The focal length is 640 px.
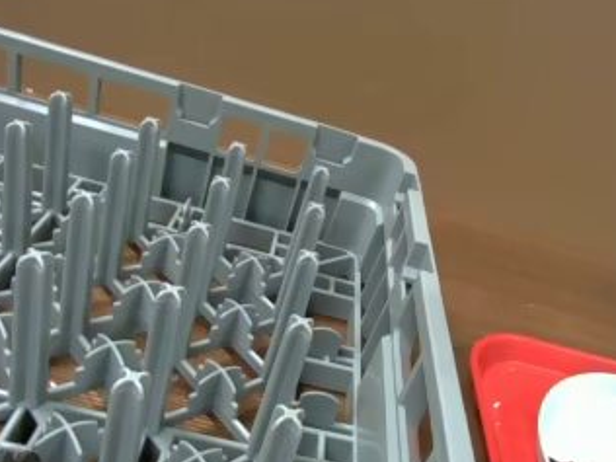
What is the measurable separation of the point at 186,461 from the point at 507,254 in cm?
40.3

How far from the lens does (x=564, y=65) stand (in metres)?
0.55

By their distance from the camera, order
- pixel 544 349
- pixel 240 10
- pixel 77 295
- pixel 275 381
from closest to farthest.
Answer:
pixel 275 381 < pixel 77 295 < pixel 544 349 < pixel 240 10

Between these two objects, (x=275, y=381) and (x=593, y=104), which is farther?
(x=593, y=104)

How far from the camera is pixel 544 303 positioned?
51.6 centimetres

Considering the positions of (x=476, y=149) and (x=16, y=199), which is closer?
(x=16, y=199)

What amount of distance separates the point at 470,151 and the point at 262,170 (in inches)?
9.60

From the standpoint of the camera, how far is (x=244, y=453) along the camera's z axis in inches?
11.01

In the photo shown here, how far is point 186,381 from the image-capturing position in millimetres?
315

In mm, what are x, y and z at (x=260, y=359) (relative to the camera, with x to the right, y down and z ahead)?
(-25, 68, 336)

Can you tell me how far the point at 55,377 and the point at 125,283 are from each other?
3.40 inches

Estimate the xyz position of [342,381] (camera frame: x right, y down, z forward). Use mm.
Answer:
(19, 84, 350)

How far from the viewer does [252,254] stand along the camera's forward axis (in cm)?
42.6

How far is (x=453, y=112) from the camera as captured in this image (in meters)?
0.58

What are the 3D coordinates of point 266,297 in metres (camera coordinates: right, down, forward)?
(-0.025, 0.041, 0.391)

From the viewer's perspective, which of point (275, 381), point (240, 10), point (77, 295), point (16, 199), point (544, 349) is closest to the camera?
point (275, 381)

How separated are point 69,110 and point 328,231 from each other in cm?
18.4

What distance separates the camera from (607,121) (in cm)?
57.3

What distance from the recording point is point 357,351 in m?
0.37

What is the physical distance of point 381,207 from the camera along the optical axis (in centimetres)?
44.3

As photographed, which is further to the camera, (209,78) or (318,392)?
(209,78)

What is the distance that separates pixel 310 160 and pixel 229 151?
55 mm

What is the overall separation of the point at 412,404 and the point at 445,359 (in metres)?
0.03
